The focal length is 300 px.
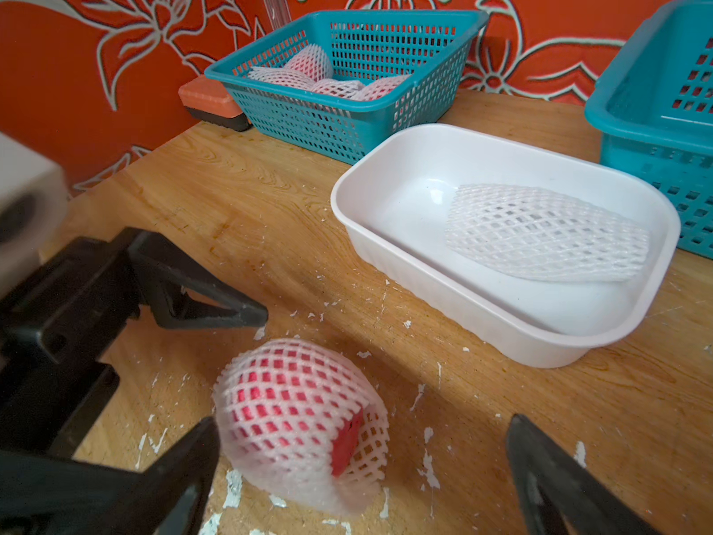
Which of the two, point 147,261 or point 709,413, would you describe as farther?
point 709,413

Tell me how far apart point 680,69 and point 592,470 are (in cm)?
41.2

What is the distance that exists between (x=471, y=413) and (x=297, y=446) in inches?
5.62

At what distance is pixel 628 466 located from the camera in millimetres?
179

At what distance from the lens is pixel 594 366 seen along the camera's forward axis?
0.703ft

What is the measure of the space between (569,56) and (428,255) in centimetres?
37.1

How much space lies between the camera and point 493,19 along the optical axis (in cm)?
44.6

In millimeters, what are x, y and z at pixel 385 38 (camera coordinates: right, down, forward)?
(49, -360, 496)

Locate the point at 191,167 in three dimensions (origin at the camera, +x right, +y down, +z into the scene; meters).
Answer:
(-0.279, -0.158, 0.514)

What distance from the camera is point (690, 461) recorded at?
174mm

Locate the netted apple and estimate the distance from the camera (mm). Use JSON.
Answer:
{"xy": [297, 417], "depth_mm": 124}

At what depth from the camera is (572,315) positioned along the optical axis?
0.780ft

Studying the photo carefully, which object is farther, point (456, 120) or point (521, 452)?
point (456, 120)

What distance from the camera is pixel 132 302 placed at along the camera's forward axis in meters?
0.177

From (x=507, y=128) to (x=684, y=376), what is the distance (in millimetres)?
328

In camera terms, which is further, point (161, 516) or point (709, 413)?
point (709, 413)

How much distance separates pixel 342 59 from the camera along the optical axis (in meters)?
0.577

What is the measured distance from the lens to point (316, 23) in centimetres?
55.4
